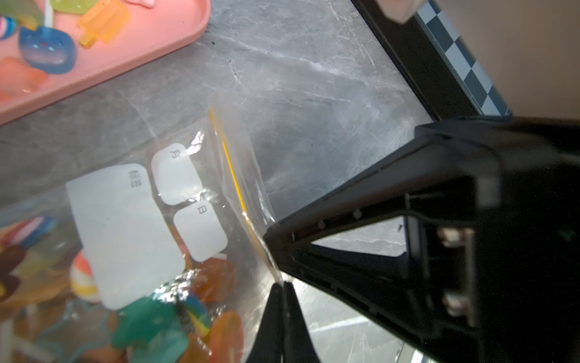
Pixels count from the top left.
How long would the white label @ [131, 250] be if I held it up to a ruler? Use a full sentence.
The longest visible dimension of the white label @ [131, 250] is 58 mm.
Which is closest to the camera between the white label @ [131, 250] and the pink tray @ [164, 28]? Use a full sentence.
In the depth comparison of the white label @ [131, 250] and the pink tray @ [164, 28], the closer one is the white label.
